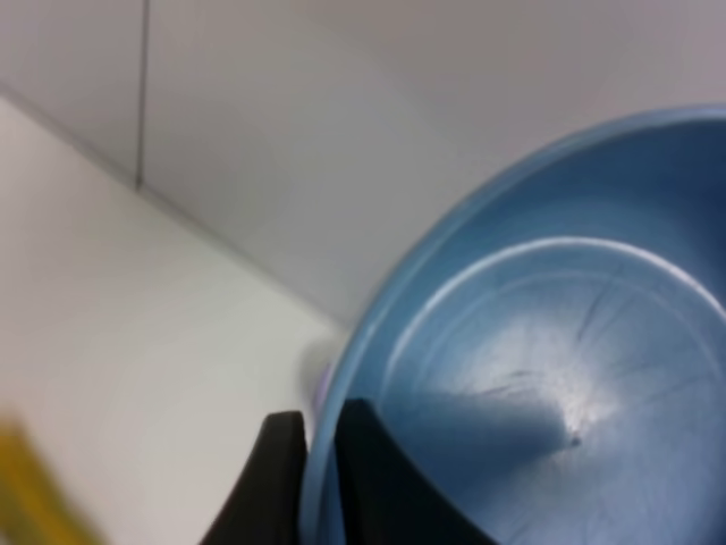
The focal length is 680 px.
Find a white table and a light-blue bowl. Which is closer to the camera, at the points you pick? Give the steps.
White table: pixel (102, 328), depth ≈ 57.2 cm
Light-blue bowl: pixel (543, 375), depth ≈ 15.0 cm
Compare the depths: 15.0 < 57.2
Closer: light-blue bowl
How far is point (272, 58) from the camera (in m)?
0.43
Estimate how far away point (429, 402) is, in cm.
14.5
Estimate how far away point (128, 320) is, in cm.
58.3
